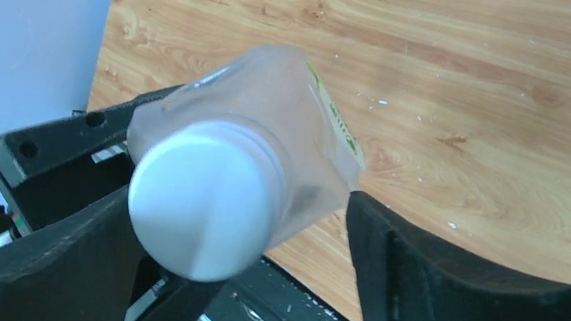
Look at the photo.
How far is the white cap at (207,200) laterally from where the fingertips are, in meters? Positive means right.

-0.007

